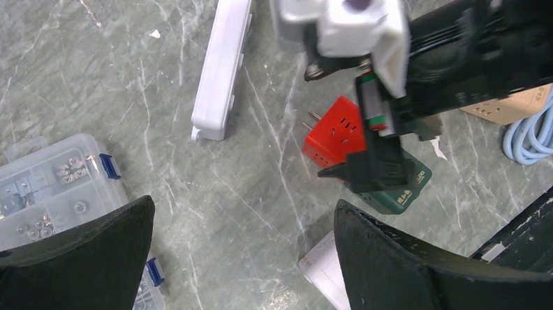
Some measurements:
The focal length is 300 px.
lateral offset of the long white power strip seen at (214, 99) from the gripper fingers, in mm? Left 33 mm
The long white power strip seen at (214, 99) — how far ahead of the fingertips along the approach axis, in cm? 14.0 cm
